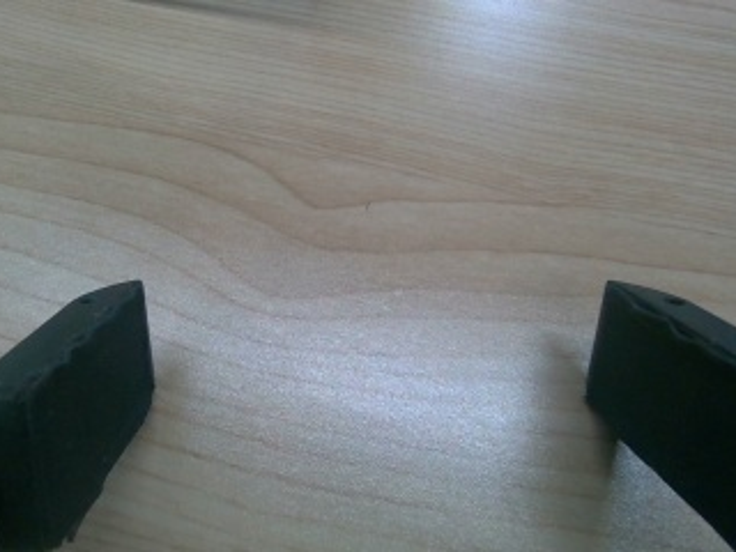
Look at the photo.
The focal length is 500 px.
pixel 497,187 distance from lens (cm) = 13
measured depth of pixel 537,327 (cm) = 11
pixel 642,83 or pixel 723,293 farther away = pixel 642,83
